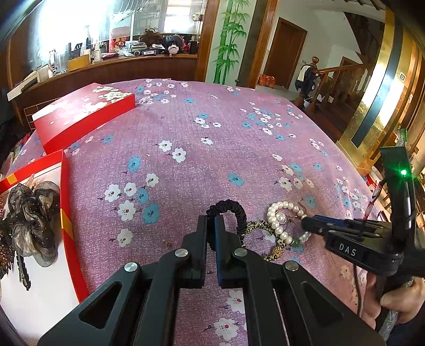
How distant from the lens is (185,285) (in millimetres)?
68

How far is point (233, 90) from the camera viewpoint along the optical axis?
504 mm

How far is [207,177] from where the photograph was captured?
22.8cm

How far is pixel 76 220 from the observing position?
0.144 m

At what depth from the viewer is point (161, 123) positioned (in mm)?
299

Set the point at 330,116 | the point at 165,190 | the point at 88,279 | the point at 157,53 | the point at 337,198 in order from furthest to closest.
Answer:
the point at 330,116 → the point at 157,53 → the point at 337,198 → the point at 165,190 → the point at 88,279

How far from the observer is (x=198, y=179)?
222 millimetres

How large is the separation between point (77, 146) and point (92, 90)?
0.217 metres

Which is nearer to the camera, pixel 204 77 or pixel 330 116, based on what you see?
pixel 204 77

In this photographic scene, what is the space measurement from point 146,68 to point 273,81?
3.911 m

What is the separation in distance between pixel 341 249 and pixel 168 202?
0.623 feet

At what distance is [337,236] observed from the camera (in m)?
0.103

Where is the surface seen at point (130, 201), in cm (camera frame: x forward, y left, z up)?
(18.2, 10.0, -2.8)

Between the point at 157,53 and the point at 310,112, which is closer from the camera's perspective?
the point at 157,53

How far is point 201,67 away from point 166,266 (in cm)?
74.1

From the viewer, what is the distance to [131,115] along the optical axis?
0.309 metres

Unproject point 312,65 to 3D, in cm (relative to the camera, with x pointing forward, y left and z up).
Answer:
(182.7, -167.5, 185.8)
